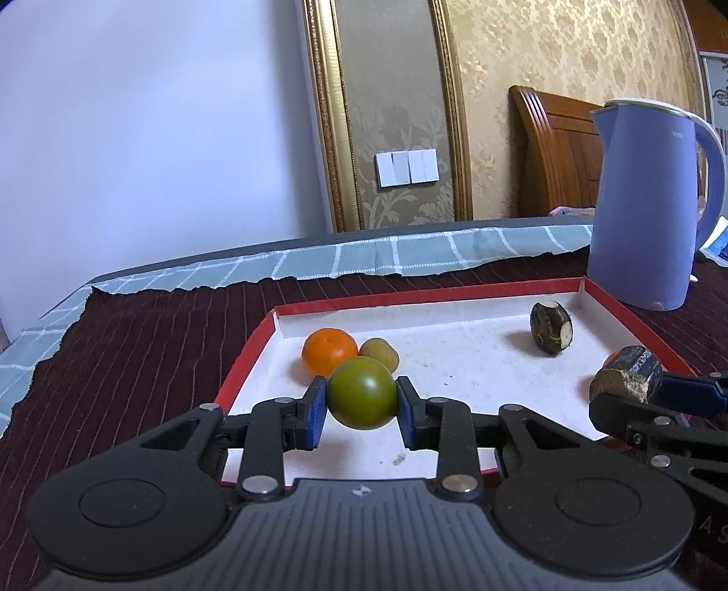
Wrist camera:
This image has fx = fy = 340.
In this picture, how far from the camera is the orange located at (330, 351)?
roughly 9.6 inches
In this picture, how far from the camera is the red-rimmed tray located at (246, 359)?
roughly 9.7 inches
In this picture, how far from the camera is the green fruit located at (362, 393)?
roughly 5.3 inches
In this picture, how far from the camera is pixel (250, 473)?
roughly 2.5 inches
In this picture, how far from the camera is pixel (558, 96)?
roughly 34.7 inches
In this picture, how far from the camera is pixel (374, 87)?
roughly 29.1 inches
